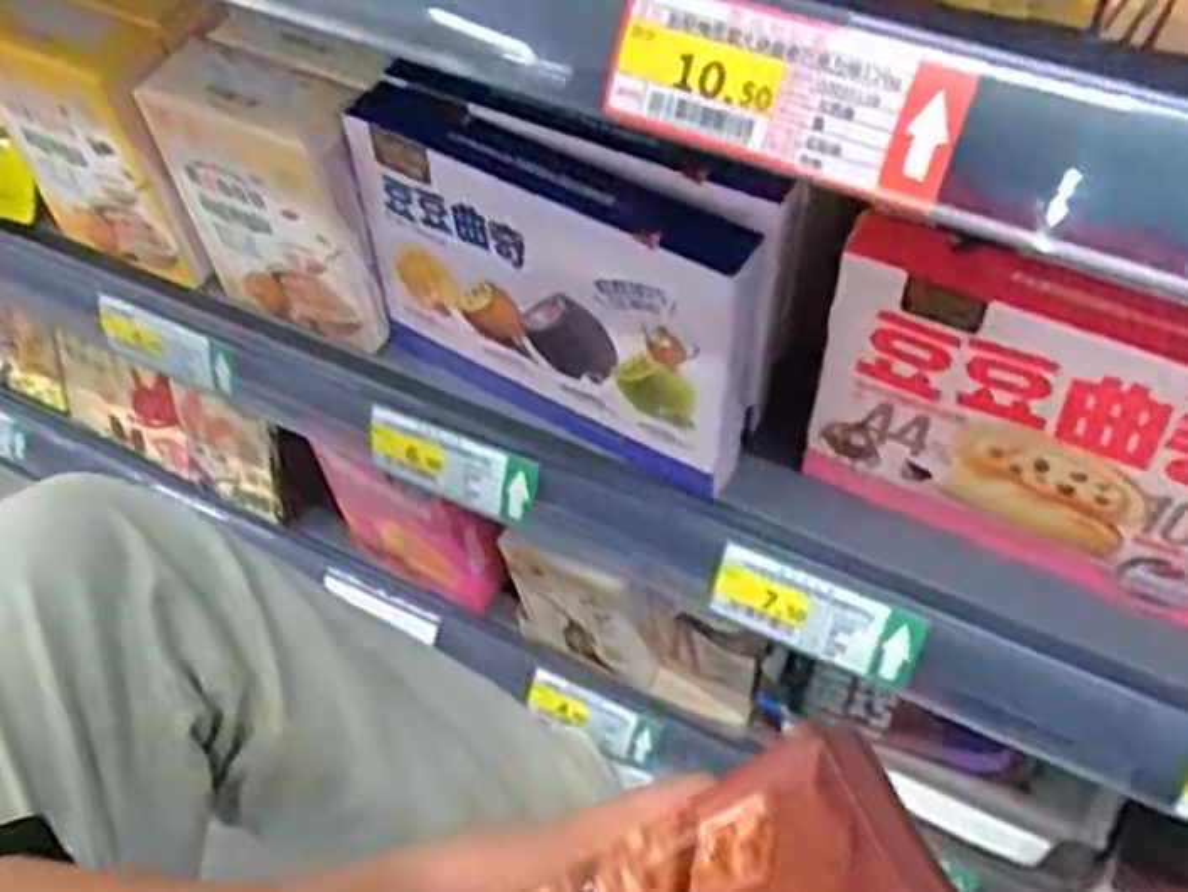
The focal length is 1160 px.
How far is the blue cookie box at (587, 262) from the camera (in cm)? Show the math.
Opposite edges: (358, 185), (762, 322)
True size ≈ 18.9 cm
Apparent size = √((762 − 358)² + (322 − 185)²) = 427 px
Distance from the camera = focal length × true size / apparent size = 1160 × 18.9 / 427 = 51.3 cm
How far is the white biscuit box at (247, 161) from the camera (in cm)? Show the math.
Opposite edges: (259, 19), (259, 312)
True size ≈ 14.5 cm
Apparent size = 312 − 19 = 293 px
Distance from the camera = focal length × true size / apparent size = 1160 × 14.5 / 293 = 57.4 cm
